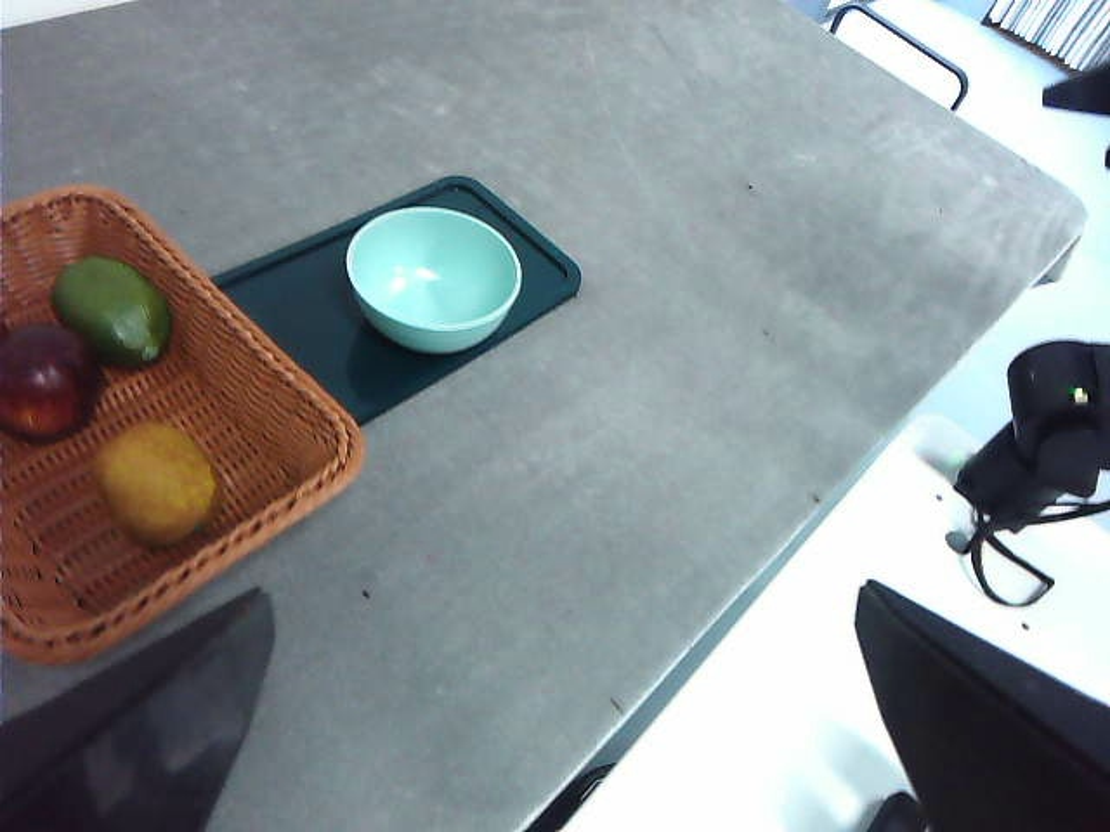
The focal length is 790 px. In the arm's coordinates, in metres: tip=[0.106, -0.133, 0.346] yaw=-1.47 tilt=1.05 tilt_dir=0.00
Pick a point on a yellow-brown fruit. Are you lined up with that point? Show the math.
Yellow-brown fruit: pixel (113, 311)
Where the gripper would land, going straight down: below the picture
Gap right in the picture ≈ -0.232 m
Gap up in the picture ≈ 0.293 m
Picture right, in the arm's axes = (cos(yaw), sin(yaw)) = (cos(-1.47), sin(-1.47)) = (0.101, -0.995)
Picture up, in the arm's axes = (-sin(yaw), cos(yaw)) = (0.995, 0.101)
Move = gap right × picture right + gap up × picture up = -0.232 × (0.101, -0.995) + 0.293 × (0.995, 0.101) = (0.268, 0.260) m
Goal = tip + move = (0.106, -0.133) + (0.268, 0.260) = (0.374, 0.127) m
Length of the move = √(0.268² + 0.260²) = 0.373 m
Lined up (within 0.02 m)? 0.373 ≥ 0.02, so no
